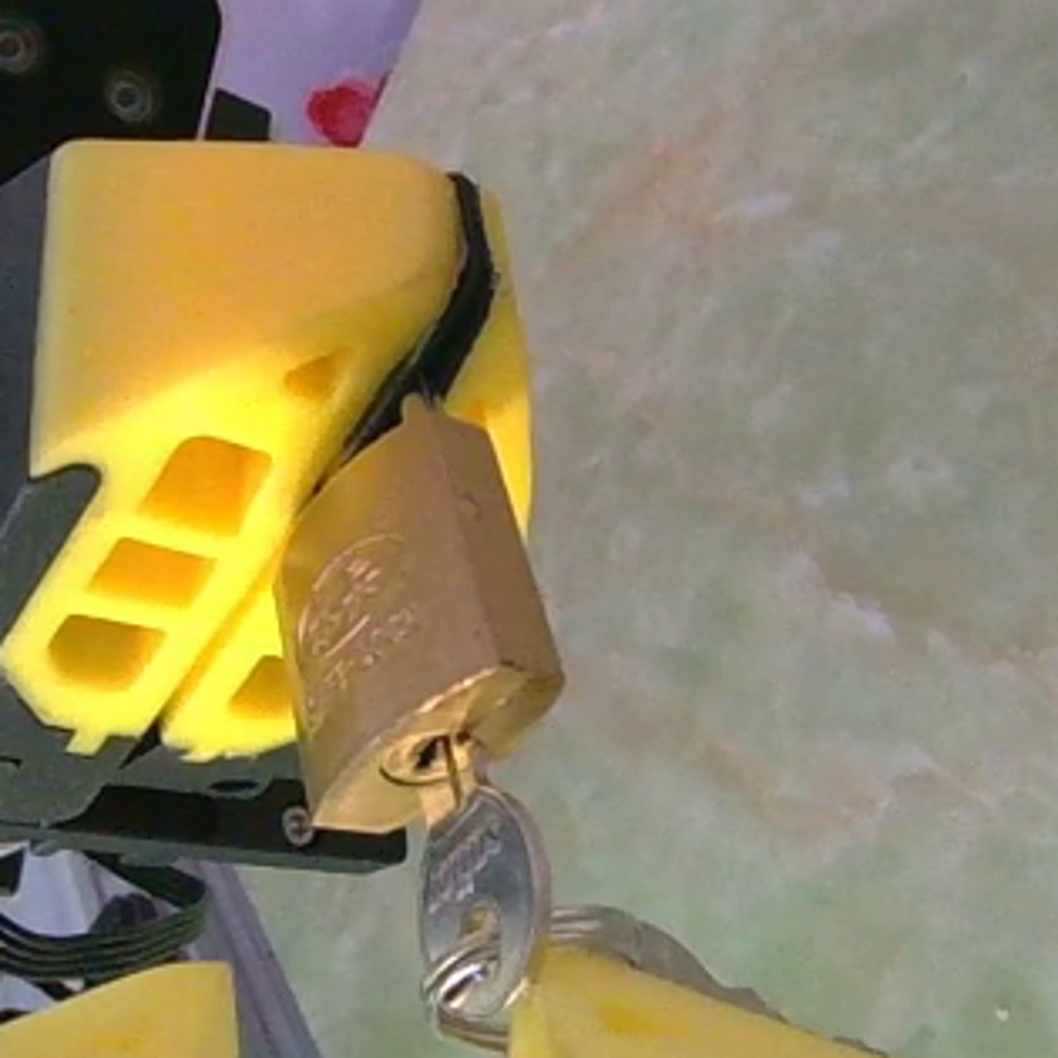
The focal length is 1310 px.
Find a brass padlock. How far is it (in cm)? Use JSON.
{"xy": [418, 639], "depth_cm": 9.5}
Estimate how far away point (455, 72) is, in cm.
53.6
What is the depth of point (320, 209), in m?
0.111
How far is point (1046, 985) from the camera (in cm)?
20.9
